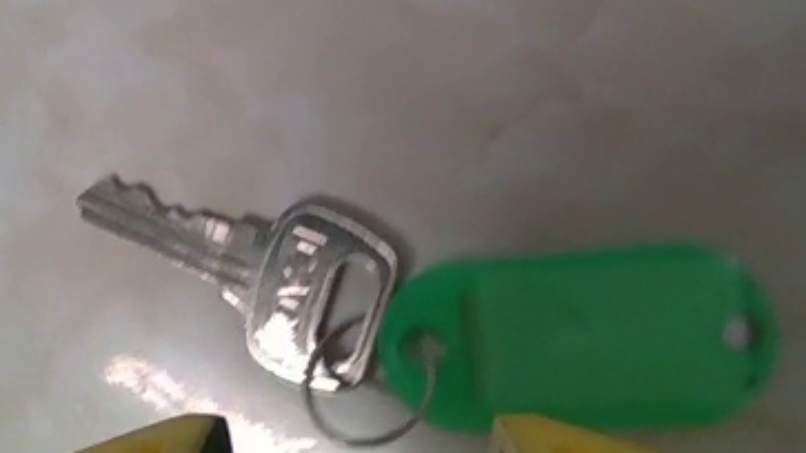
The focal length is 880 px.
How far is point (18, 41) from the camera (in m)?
0.14
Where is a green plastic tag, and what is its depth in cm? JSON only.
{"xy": [627, 338], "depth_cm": 10.7}
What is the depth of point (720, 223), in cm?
10.6
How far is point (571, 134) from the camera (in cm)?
11.2
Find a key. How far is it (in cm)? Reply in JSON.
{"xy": [276, 267], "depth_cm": 12.6}
